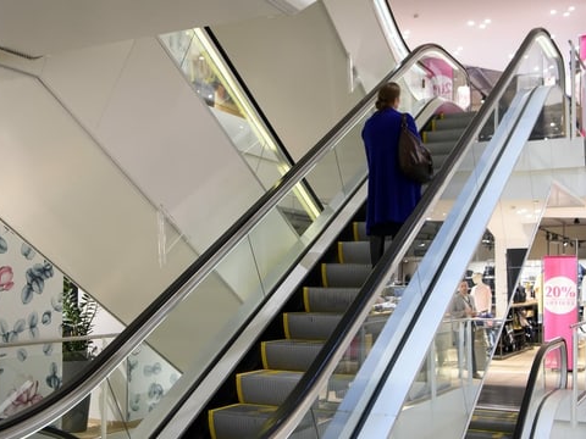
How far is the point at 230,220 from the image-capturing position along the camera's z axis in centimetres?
742

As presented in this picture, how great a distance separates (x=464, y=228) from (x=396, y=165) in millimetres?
760

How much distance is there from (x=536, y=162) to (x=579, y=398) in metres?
2.89

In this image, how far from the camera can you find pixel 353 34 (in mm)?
9853

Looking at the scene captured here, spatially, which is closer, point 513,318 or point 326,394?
point 326,394

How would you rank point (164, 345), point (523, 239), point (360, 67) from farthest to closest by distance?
point (360, 67) > point (523, 239) > point (164, 345)

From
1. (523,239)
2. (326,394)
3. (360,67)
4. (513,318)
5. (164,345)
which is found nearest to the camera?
(326,394)

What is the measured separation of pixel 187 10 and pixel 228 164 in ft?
11.6

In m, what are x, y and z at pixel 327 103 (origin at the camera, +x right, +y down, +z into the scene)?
(0.43, -1.45, 9.74)

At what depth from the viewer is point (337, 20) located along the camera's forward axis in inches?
368

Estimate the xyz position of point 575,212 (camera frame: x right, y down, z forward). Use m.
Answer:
(4.88, -0.12, 13.59)

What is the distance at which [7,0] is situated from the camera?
3527 millimetres

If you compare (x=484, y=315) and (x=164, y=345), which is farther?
(x=484, y=315)

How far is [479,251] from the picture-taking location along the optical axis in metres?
5.63

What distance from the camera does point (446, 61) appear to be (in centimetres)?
1077

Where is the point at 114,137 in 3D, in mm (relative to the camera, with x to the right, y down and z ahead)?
(-1357, -625, 5899)

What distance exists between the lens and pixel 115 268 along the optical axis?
22.5ft

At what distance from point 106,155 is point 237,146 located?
1807 mm

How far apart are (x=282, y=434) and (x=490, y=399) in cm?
595

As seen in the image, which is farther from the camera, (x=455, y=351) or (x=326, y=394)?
(x=455, y=351)

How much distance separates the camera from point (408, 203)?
5.29 metres

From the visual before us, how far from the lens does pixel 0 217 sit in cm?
615

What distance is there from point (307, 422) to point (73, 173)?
325 centimetres
